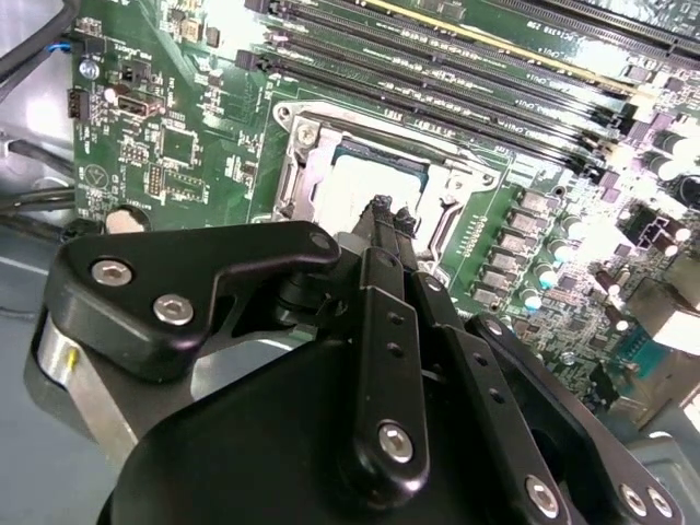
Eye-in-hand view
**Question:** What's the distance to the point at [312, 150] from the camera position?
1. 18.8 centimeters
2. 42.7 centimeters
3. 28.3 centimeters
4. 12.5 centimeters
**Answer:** 1

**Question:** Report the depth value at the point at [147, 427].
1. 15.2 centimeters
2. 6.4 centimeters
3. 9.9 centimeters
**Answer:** 2

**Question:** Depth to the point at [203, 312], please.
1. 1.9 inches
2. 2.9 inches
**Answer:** 2

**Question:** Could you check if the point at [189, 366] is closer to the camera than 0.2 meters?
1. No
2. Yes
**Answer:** 2

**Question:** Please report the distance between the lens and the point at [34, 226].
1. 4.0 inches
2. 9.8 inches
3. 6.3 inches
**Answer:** 2

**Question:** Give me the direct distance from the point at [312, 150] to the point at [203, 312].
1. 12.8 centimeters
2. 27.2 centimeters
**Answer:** 1

